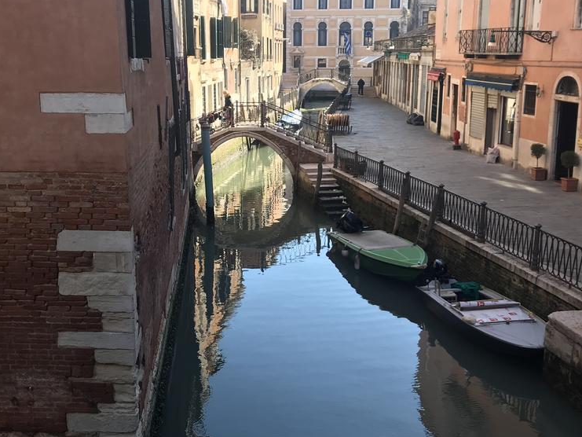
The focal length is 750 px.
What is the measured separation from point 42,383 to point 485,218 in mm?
9332

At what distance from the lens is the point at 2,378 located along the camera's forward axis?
670cm

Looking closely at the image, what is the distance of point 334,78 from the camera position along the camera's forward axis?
57.0 m

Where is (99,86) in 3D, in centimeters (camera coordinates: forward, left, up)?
(613, 156, 107)

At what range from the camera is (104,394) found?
672 cm

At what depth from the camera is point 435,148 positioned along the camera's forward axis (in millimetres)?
26047

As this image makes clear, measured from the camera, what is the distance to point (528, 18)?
68.4 feet

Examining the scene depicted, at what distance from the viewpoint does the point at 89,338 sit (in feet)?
21.6

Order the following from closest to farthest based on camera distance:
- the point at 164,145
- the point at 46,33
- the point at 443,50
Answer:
the point at 46,33 → the point at 164,145 → the point at 443,50

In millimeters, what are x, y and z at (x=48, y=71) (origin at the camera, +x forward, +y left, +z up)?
(6125, 1977, 1197)

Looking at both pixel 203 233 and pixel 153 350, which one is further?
pixel 203 233

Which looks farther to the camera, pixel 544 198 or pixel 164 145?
pixel 544 198

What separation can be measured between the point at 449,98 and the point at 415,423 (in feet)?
65.8

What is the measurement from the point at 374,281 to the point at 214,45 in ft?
58.1

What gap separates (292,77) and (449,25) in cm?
3432

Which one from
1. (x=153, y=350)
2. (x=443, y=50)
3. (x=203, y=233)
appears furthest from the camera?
(x=443, y=50)

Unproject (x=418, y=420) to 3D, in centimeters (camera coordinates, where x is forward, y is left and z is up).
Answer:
(983, -168, -267)

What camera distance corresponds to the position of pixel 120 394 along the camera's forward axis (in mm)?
6716

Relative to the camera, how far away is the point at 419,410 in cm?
1014

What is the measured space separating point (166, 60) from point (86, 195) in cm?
695

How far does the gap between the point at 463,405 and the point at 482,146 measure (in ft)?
49.9

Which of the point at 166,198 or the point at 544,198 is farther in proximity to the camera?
the point at 544,198

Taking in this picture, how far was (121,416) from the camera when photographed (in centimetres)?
677
